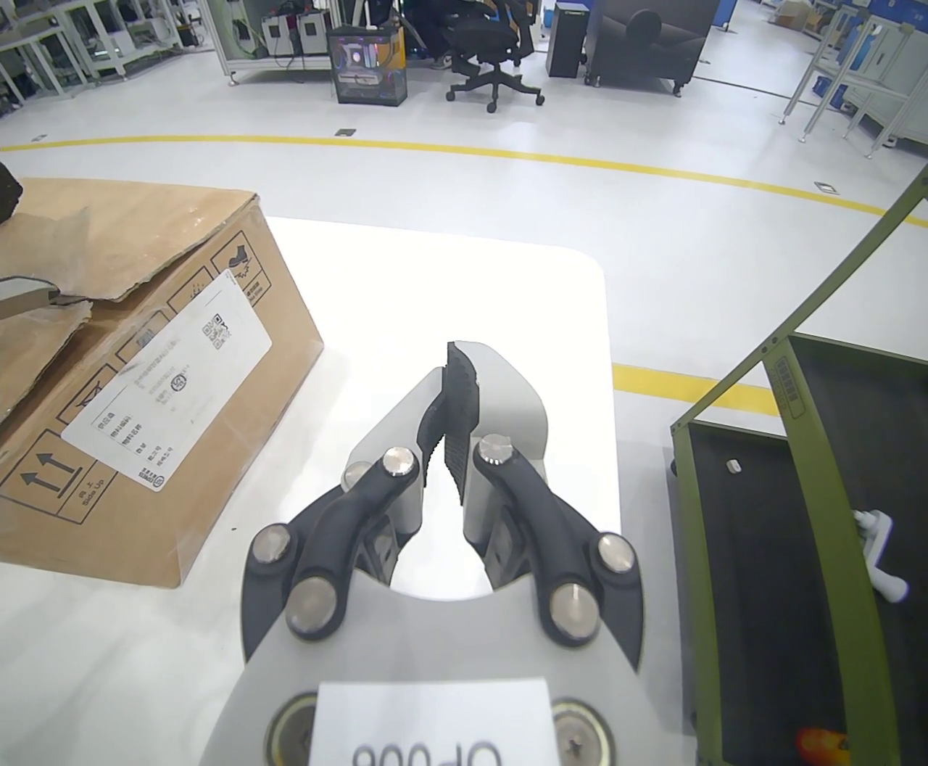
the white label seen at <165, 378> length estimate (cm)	12.7
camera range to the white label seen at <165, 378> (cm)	20.0
